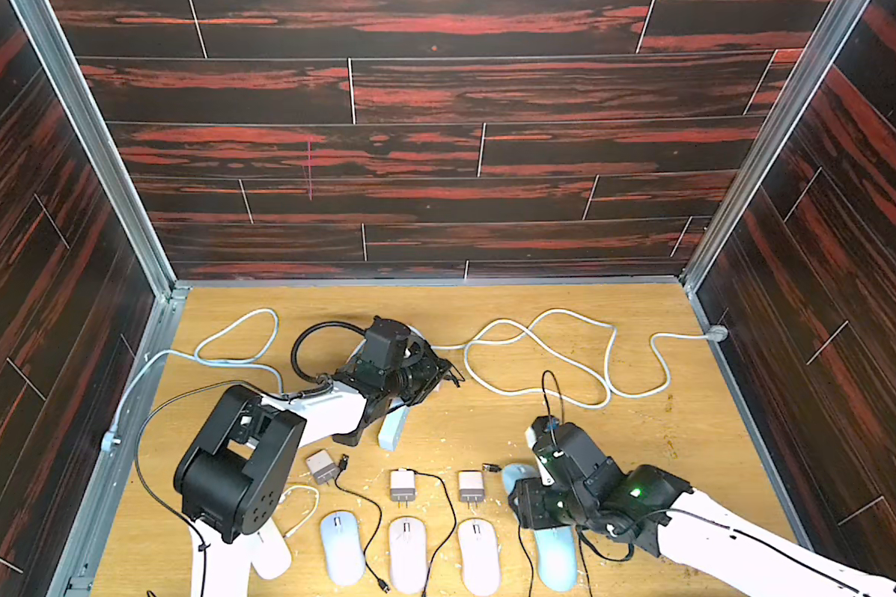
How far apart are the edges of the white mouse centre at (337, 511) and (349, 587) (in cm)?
11.1
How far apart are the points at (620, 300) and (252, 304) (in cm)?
80.8
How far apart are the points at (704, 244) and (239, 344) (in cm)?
99.3
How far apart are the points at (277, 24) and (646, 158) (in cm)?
68.3
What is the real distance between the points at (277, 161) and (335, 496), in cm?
60.8
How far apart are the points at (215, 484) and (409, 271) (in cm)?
79.4
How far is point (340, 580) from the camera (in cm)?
83.5
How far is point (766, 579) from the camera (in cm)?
48.0
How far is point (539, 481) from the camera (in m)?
0.739
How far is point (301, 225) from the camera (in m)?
1.126
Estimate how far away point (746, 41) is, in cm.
86.0
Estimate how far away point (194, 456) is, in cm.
54.8
